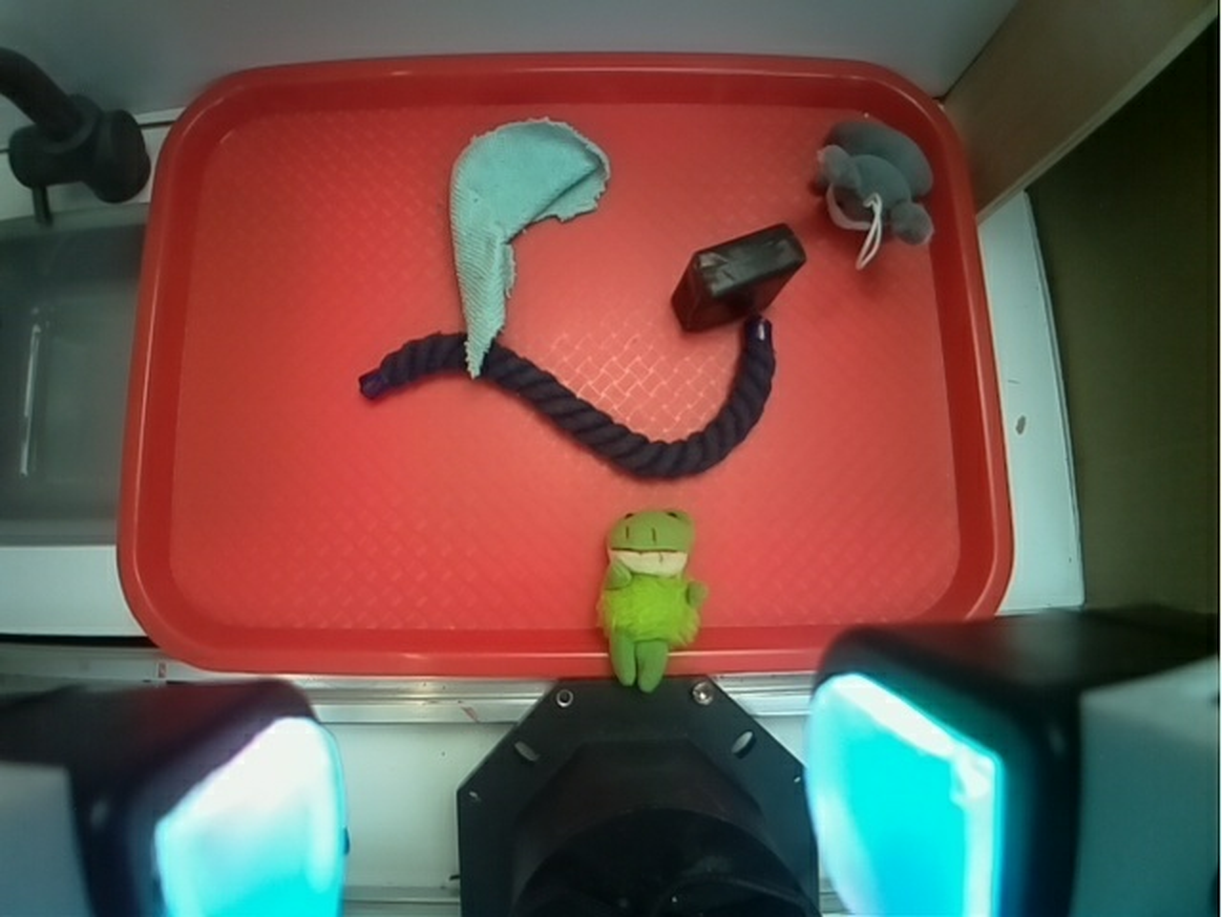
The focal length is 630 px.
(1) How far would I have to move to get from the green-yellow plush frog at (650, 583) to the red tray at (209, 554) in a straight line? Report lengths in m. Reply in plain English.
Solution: Estimated: 0.205m.
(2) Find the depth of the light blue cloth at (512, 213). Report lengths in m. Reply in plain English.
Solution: Approximately 0.305m.
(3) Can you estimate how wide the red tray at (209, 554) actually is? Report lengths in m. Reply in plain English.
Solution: Just about 0.410m.
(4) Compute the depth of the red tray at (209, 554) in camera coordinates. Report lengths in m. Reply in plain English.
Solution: Roughly 0.289m.
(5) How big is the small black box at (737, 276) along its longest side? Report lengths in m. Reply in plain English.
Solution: Estimated 0.064m.
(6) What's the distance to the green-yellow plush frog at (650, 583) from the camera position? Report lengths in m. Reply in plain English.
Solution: The depth is 0.263m.
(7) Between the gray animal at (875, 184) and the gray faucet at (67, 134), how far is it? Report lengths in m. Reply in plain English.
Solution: My estimate is 0.386m.
